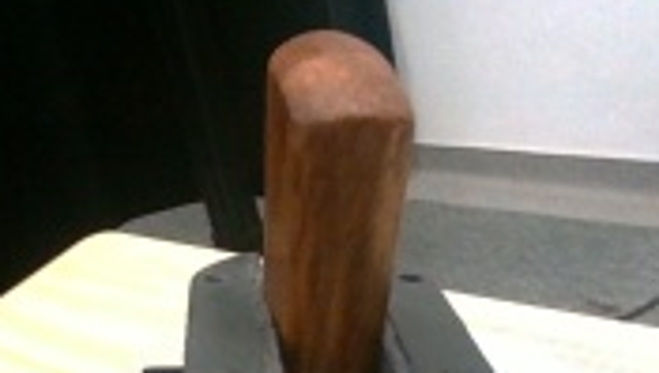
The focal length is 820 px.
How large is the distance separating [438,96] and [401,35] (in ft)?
0.560

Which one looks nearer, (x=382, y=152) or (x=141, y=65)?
(x=382, y=152)

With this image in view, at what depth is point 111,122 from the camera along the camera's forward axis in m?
1.623

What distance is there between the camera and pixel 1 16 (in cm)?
140.0

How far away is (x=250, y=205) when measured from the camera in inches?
70.59

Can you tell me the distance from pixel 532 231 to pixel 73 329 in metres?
1.391

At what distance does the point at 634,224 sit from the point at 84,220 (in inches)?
44.15

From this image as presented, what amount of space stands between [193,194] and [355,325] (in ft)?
5.867

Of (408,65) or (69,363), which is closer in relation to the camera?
(69,363)

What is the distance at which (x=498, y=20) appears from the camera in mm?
1882

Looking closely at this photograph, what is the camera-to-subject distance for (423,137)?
2.147 metres

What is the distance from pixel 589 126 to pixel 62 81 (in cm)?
112.0

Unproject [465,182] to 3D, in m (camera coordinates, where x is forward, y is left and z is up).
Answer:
(2.078, -0.327, 0.004)

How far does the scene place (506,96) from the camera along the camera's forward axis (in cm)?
195.9

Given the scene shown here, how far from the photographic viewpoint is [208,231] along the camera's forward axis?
6.137 feet

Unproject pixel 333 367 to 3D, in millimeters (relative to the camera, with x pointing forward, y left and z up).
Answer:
(83, 0, -18)

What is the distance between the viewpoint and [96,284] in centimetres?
64.0

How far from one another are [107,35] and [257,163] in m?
0.407

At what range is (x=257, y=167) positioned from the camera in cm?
176.4

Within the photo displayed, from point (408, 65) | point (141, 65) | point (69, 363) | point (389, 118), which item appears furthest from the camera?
point (408, 65)

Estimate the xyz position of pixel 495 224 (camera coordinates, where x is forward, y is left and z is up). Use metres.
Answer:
(1.882, -0.364, -0.089)

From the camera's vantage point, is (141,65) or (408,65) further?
(408,65)

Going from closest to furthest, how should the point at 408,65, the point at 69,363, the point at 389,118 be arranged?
the point at 389,118 → the point at 69,363 → the point at 408,65
